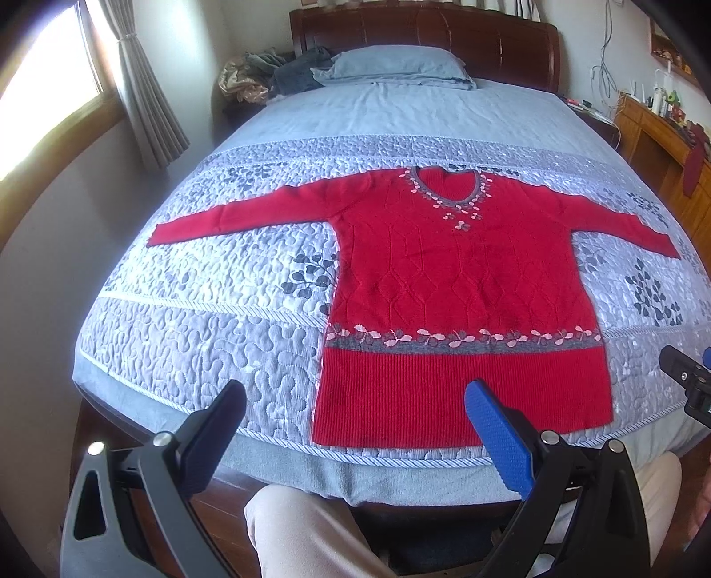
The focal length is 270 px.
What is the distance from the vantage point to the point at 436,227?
1.461ft

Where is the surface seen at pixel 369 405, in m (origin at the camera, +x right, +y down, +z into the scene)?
(0.017, 0.114, 0.287)

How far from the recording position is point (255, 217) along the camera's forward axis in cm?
50.9

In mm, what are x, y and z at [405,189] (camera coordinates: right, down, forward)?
(110, -240, 538)

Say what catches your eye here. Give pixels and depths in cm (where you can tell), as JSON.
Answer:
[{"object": "grey-blue quilt", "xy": [213, 311], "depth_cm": 37.5}, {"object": "pillow", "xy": [395, 64]}, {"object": "red knitted sweater", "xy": [462, 284], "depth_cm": 36.8}, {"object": "dark wooden headboard", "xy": [422, 31]}]

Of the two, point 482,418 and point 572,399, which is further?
point 572,399

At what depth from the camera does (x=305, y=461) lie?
0.884 ft

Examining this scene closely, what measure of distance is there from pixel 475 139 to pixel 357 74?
868mm

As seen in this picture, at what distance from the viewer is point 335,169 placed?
23.85 inches

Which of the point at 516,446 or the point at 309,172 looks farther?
the point at 309,172

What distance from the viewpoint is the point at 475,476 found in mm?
239

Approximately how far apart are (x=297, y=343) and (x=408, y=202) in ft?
1.16

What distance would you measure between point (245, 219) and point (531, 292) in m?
0.54

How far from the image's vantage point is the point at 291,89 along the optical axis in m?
1.11

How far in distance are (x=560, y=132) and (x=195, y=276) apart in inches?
52.07

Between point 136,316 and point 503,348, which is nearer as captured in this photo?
point 503,348

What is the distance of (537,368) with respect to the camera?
11.12 inches

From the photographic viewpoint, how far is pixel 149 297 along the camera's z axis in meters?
0.40
